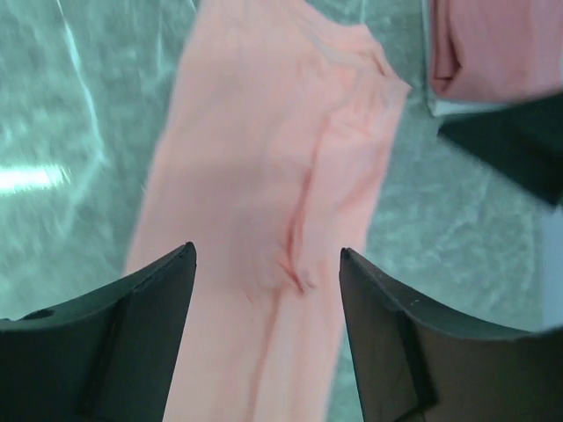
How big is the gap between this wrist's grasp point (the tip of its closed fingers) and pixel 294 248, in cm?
19.7

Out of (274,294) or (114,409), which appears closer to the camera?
(114,409)

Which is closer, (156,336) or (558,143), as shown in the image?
(156,336)

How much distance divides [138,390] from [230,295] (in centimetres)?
22.5

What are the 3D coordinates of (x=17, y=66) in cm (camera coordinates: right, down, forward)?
(-17.9, -10.0, 23.2)

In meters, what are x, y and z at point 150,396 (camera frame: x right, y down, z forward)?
(-0.038, 0.054, 0.101)

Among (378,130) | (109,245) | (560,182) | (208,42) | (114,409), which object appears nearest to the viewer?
(114,409)

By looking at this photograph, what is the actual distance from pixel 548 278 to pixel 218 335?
57.9cm

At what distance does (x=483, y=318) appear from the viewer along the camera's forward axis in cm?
50.6

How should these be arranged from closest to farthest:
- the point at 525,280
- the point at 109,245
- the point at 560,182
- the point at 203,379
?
the point at 560,182, the point at 109,245, the point at 203,379, the point at 525,280

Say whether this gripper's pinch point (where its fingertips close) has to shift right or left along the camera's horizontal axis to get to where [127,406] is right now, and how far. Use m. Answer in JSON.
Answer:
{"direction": "left", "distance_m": 0.033}

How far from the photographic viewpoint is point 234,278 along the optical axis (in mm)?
317

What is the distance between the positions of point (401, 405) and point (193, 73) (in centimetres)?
28.1

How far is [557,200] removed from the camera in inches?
6.61

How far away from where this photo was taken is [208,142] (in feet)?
0.977

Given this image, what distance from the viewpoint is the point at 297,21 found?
0.329 meters

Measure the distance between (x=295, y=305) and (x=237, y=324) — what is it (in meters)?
0.062

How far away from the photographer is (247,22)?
0.304 meters

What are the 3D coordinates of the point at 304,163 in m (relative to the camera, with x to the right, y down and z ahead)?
(0.025, -0.049, 0.344)

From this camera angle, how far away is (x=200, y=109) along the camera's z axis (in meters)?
0.291

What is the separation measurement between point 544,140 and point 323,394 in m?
0.323

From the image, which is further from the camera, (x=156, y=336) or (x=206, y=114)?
(x=206, y=114)

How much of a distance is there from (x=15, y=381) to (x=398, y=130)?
40.9 cm

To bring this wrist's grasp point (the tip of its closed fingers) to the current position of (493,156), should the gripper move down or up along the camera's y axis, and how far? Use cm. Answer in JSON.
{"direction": "up", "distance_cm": 4.9}

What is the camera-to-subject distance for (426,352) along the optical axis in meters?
0.062

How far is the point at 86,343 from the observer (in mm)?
68

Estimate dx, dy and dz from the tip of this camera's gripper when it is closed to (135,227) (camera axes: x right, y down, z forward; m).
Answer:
(-0.110, -0.006, 0.126)
